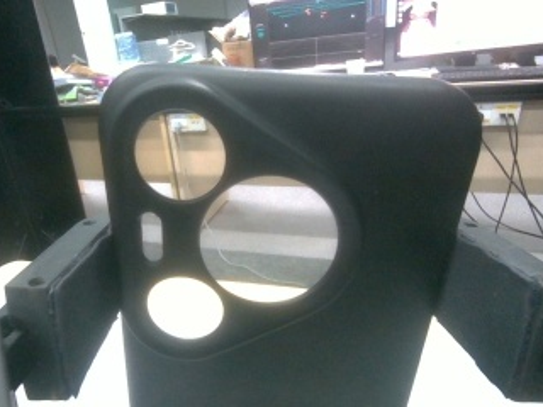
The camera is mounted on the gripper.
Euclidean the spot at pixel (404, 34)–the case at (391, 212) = 184.9 cm
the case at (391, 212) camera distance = 7.8 cm
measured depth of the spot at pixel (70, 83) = 176.8 cm
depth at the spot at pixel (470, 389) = 32.5 cm
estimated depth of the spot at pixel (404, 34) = 167.4 cm
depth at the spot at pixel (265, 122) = 7.1 cm
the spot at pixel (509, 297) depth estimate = 7.2 cm
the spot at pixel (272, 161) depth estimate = 7.3 cm
